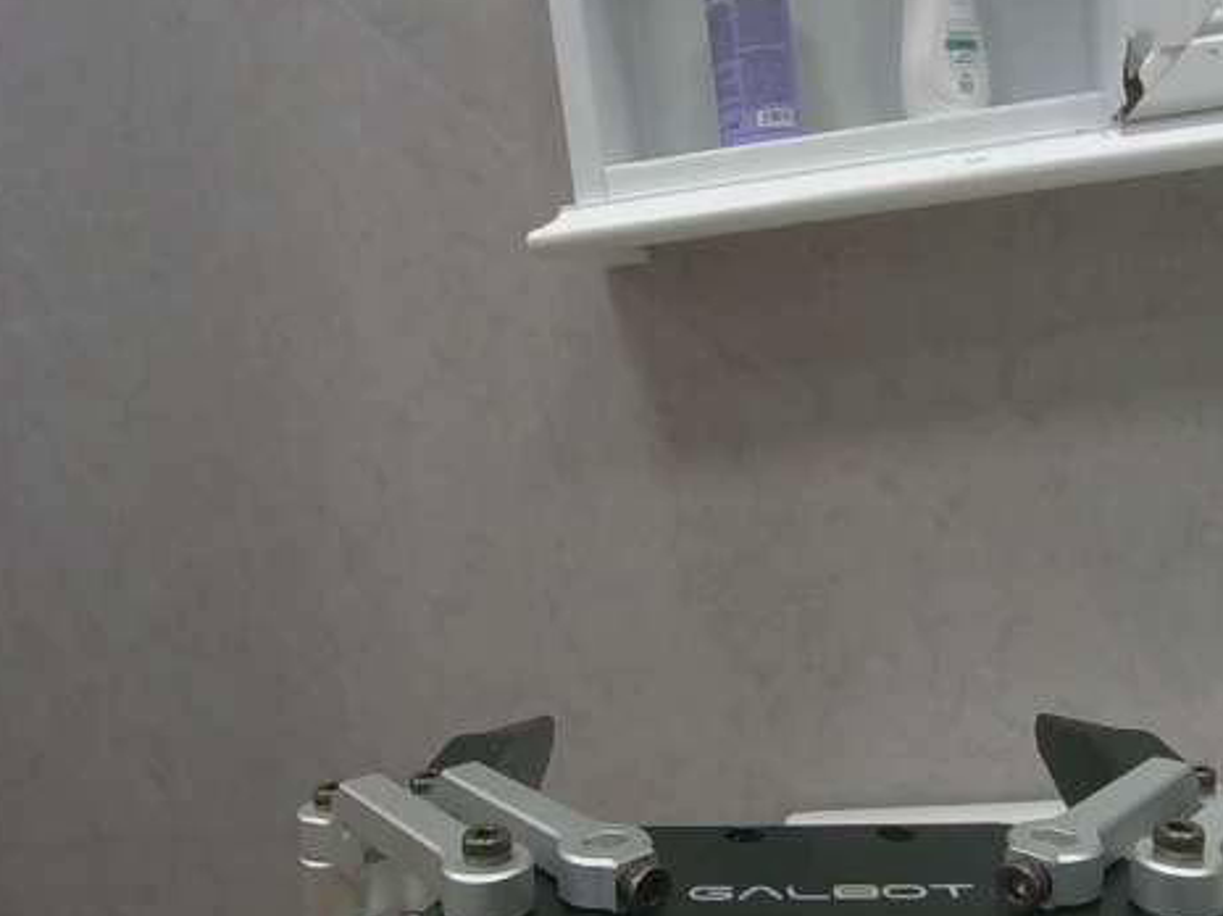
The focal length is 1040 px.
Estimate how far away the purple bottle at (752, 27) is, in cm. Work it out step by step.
Actual span ≈ 4.5 cm
Opposite edges: (709, 32), (790, 23)
Span in pixels = √((790 - 709)² + (32 - 23)²) = 81 px
Depth = focal length · actual span / span in pixels = 1040 · 4.5 / 81 = 57.8 cm
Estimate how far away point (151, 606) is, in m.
0.72
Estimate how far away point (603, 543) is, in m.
0.66
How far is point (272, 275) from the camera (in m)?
0.66
